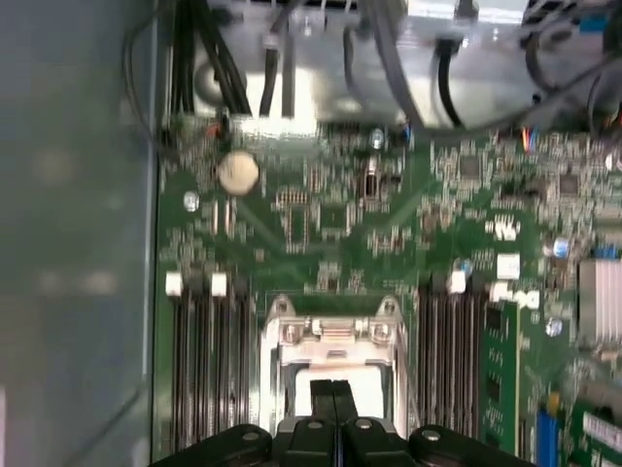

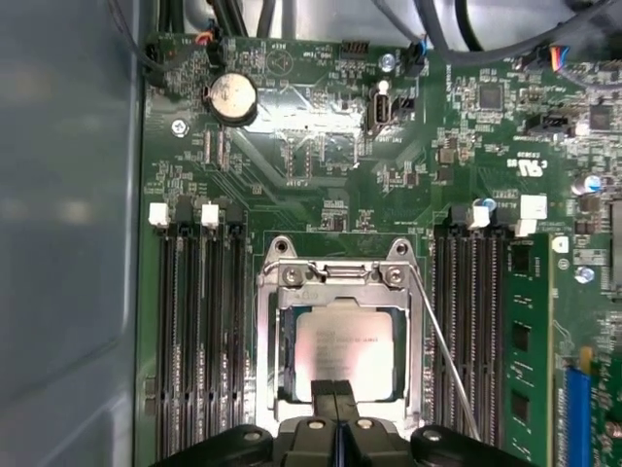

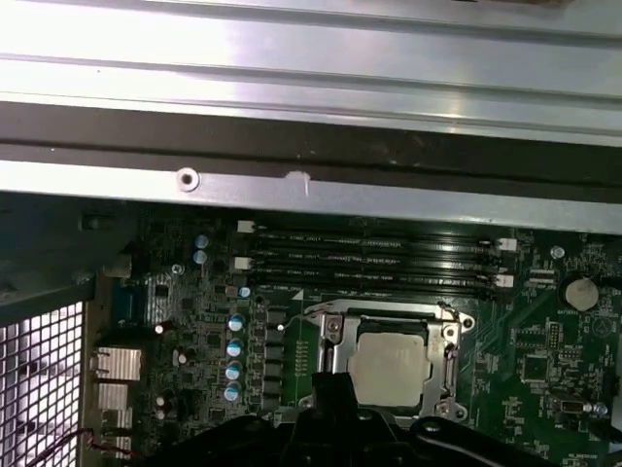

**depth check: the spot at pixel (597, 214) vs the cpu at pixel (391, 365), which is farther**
The cpu at pixel (391, 365)

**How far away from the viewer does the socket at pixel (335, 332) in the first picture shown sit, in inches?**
7.5 in

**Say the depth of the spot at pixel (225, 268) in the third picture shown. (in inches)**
9.0 in

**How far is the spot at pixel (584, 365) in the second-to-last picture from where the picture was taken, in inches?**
7.0 in

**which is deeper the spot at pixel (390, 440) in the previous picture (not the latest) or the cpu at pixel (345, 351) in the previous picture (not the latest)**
The cpu at pixel (345, 351) in the previous picture (not the latest)

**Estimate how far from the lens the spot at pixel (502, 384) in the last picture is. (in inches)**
9.2 in

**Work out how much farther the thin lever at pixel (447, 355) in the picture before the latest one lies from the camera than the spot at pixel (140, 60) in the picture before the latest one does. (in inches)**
0.9 in

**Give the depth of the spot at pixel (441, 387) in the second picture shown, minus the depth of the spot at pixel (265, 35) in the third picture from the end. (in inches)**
-1.4 in

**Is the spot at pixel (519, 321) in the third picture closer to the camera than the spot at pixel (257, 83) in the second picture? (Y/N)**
N

